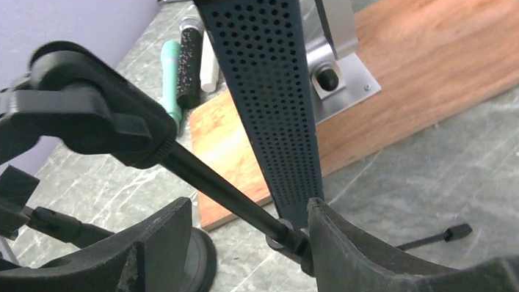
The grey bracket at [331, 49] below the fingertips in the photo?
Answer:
No.
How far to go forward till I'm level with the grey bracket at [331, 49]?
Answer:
25 cm more.
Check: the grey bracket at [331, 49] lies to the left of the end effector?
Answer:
No.
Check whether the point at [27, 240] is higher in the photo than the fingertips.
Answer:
No.
